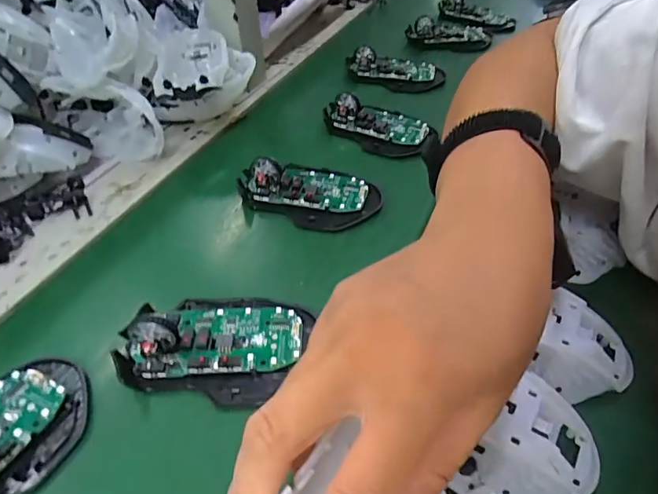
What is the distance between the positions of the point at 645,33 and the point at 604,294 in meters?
0.176

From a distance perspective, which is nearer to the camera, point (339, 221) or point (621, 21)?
point (621, 21)

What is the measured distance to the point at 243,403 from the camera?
258 mm

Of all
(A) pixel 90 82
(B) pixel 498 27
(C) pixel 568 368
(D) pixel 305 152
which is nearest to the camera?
(C) pixel 568 368

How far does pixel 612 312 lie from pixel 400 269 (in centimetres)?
24.6

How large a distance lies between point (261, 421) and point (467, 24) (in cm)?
67.8

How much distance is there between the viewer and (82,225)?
372mm

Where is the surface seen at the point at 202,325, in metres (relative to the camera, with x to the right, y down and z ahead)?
(-0.077, 0.048, 0.291)

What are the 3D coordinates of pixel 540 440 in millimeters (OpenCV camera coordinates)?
(101, 92, 212)

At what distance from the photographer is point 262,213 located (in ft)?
1.232

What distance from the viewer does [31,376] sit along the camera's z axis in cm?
26.9

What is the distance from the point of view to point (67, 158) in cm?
39.3

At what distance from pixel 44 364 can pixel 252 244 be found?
15.9cm

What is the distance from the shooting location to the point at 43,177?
0.387 meters

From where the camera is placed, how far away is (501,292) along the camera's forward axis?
0.157 m

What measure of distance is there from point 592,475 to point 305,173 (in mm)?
293

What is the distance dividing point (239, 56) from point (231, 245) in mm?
208

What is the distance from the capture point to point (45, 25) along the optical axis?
17.02 inches

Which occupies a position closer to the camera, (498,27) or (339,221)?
(339,221)

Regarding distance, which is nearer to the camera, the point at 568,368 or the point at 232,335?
the point at 568,368

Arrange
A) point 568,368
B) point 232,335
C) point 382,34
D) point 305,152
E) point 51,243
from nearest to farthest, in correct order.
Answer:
point 568,368
point 232,335
point 51,243
point 305,152
point 382,34

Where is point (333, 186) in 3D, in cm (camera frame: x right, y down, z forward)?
(0.4, -5.0, 38.7)

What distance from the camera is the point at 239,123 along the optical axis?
0.478m
